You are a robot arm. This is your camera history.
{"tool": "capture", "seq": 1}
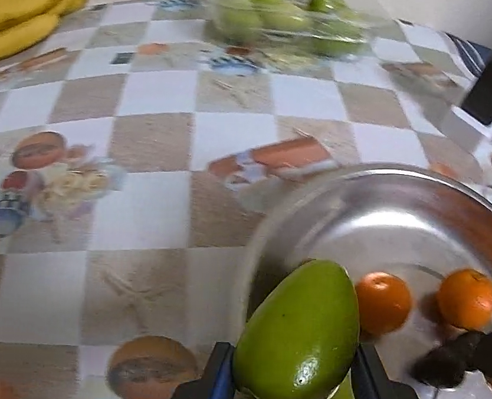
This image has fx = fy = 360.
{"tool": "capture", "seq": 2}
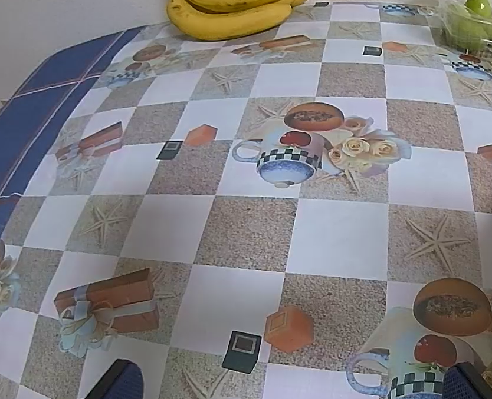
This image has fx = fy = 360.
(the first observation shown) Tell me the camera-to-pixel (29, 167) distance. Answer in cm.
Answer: 25.7
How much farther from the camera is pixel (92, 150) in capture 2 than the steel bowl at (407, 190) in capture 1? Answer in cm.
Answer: 13.8
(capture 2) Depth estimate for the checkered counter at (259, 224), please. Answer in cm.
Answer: 26.3
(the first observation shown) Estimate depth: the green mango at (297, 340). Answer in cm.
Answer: 9.8
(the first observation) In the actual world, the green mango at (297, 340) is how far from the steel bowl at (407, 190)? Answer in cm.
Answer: 17.9
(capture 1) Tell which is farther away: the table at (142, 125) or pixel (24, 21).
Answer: pixel (24, 21)
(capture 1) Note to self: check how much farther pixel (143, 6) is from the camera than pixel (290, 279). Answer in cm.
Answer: 31.0
